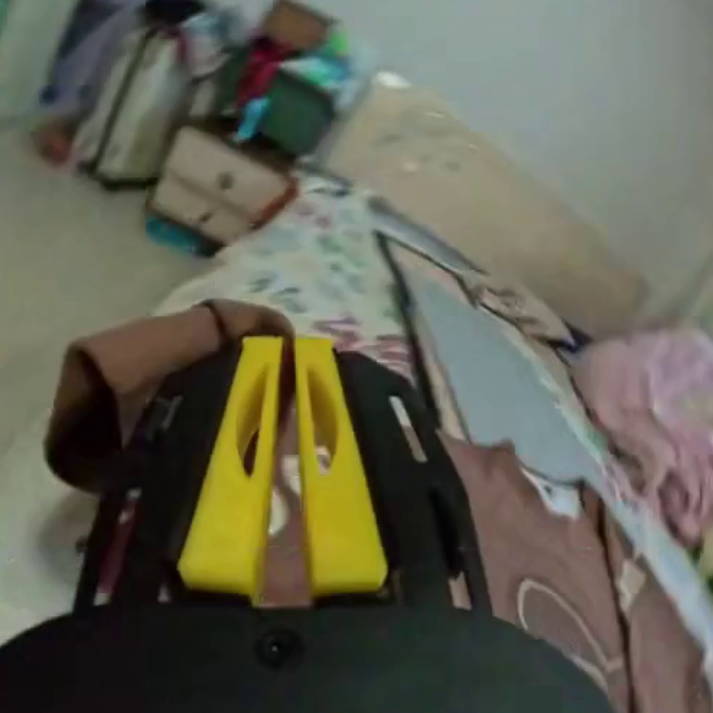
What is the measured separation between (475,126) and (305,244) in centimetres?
189.6

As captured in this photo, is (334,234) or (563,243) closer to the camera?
(334,234)

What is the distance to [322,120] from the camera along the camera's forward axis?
1988mm

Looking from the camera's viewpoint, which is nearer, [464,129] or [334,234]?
[334,234]

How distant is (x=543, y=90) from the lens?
7.219 ft

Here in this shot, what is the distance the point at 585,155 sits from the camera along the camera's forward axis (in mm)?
2385

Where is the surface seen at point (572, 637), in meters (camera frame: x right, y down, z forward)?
(0.298, 0.368, 0.429)

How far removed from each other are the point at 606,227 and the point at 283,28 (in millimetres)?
2599

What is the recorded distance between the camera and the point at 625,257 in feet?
8.82

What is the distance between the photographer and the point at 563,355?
2127 mm

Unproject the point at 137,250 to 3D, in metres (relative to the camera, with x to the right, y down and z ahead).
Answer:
(-1.054, -0.513, 1.726)

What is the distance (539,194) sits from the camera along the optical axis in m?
2.46

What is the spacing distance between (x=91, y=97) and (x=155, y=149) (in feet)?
2.91

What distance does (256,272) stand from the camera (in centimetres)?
82.0

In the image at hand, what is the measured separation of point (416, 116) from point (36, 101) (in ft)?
8.18

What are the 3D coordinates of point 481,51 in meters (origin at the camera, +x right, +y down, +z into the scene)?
(0.881, -1.912, 2.100)

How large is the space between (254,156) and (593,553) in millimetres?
1966

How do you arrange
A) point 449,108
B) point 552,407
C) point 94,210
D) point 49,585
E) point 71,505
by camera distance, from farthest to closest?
point 449,108 → point 94,210 → point 552,407 → point 71,505 → point 49,585

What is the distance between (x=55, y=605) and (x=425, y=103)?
274.2cm

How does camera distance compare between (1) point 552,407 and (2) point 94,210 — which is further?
(2) point 94,210

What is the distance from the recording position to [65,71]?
6.313ft

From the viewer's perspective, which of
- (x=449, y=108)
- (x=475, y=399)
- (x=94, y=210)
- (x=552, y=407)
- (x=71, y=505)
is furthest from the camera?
(x=449, y=108)

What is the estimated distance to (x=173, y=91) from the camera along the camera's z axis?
1.81 metres
